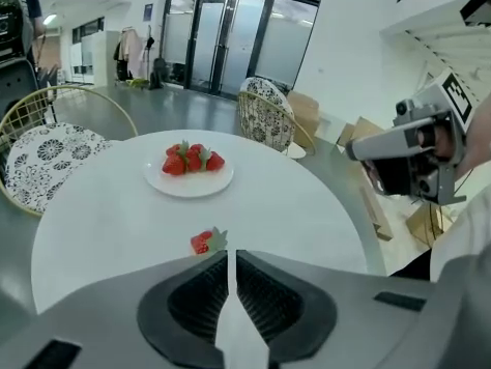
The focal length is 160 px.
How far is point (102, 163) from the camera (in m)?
0.223
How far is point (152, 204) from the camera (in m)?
0.189
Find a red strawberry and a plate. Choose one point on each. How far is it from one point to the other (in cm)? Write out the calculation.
Red strawberry: at (175, 166), depth ≈ 22.5 cm
Plate: at (192, 185), depth ≈ 22.4 cm
Gap in the image plane ≈ 3.8 cm
Depth gap = 22.5 - 22.4 = 0.1 cm
Distance = √(gap in the image plane² + depth gap²) = √(3.8² + 0.1²) = 3.8 cm
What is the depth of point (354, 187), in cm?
183.1
